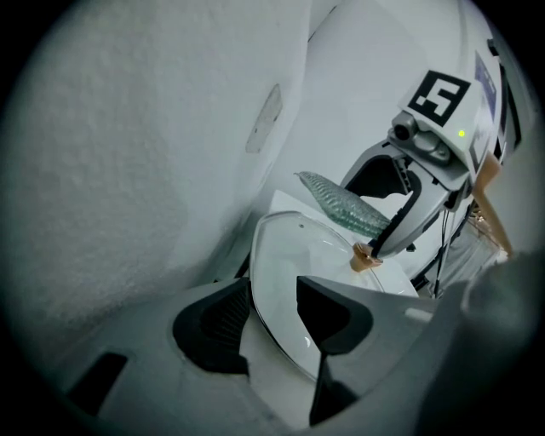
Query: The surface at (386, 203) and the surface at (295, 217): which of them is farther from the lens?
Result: surface at (386, 203)
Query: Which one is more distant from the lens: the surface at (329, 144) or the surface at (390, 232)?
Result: surface at (329, 144)
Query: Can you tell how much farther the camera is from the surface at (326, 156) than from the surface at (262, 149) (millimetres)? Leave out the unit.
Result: 181
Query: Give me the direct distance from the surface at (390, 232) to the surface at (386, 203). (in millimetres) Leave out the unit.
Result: 416
